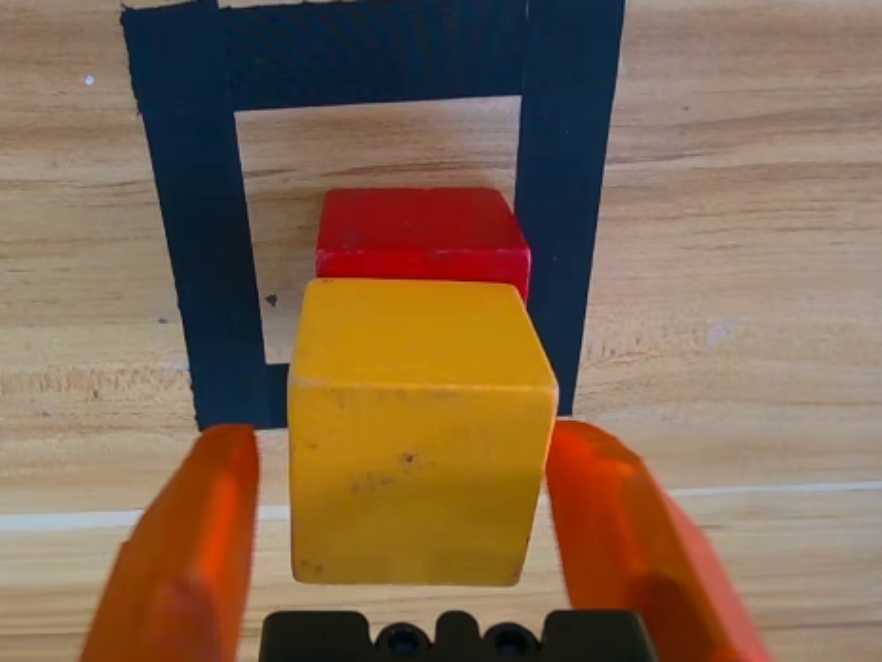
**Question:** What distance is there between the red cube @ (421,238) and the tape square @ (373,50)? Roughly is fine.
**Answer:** About 2in, straight-line.

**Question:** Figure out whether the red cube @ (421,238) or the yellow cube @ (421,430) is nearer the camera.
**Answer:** I'd say the yellow cube.

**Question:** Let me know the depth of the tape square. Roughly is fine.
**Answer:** 6in, roughly.

